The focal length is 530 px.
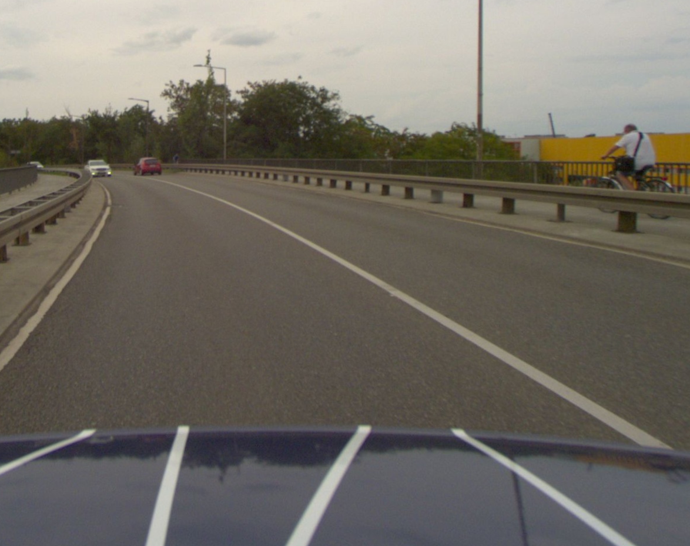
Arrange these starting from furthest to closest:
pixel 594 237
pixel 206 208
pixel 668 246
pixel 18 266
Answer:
pixel 206 208 > pixel 594 237 > pixel 668 246 > pixel 18 266

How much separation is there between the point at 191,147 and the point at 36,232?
46157mm

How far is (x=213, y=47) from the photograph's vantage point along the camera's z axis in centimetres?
4728

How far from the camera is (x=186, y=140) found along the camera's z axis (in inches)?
2015

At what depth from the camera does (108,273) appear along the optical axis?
7.17 m

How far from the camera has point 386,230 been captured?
1005cm

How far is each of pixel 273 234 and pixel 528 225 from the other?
4310 mm

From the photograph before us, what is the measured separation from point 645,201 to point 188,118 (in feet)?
146

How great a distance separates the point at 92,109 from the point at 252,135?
33729mm

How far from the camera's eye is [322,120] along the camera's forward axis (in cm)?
4476

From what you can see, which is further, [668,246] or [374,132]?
[374,132]

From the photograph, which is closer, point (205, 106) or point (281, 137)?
point (281, 137)

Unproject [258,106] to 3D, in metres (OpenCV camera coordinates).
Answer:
(-6.82, -13.45, 42.92)

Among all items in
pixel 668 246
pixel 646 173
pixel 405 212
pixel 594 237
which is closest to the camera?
pixel 668 246

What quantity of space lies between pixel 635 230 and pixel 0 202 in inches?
633

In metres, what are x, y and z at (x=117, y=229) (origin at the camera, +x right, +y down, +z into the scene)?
(-5.05, -0.83, 11.38)

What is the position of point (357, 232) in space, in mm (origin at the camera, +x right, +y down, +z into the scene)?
(172, -689, 9796)

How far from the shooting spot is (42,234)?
874 cm

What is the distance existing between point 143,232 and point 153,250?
90.2 inches

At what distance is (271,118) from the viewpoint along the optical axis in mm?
43915

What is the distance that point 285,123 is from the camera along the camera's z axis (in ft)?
141

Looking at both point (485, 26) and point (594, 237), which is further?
point (485, 26)

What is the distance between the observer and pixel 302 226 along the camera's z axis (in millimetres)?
10391
